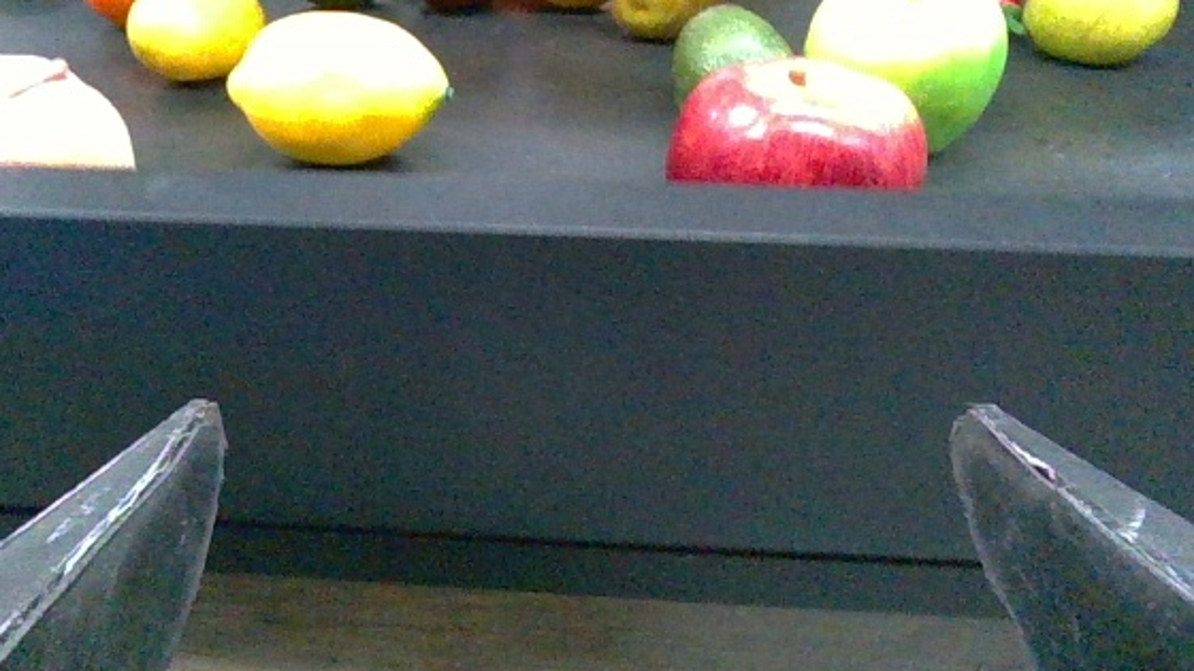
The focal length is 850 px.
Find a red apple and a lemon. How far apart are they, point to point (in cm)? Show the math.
Red apple: pixel (796, 126), depth ≈ 25.8 cm
Lemon: pixel (335, 86), depth ≈ 34.2 cm
Gap across the image ≈ 16.0 cm
Depth gap = 34.2 − 25.8 = 8.4 cm
Distance = √(gap across the image² + depth gap²) = √(16.0² + 8.4²) = 18.1 cm
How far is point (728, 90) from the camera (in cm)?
28.0
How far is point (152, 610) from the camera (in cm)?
8.4
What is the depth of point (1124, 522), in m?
0.08
